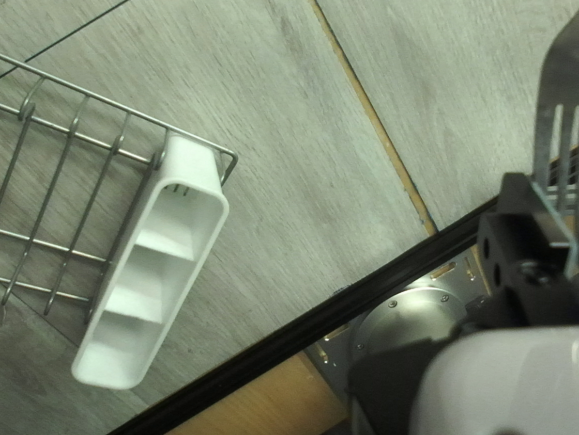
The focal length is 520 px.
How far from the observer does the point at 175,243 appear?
1.104 ft

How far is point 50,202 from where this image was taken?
1.317 ft

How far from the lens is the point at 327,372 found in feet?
1.74

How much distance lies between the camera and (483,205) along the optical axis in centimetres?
47.7

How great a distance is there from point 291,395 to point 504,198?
44.4 cm

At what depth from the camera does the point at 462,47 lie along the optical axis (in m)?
0.40

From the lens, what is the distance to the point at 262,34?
1.226 ft

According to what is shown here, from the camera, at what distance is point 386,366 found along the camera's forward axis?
10.1 cm

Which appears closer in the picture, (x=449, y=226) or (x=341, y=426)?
(x=449, y=226)

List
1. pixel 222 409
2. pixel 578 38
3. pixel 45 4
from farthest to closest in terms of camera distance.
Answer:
pixel 222 409 > pixel 45 4 > pixel 578 38

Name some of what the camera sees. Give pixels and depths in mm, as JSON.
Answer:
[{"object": "white holder", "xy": [199, 162], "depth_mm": 349}]

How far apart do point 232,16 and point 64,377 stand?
0.33 metres

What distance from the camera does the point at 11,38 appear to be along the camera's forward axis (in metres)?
0.35

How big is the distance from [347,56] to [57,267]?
273 mm

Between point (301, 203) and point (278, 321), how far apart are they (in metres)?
0.12

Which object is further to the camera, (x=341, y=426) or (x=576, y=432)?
(x=341, y=426)

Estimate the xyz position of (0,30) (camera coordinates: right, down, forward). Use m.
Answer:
(-0.177, -0.116, 0.348)

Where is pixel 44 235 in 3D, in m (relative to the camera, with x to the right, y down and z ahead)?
(-0.179, 0.014, 0.413)
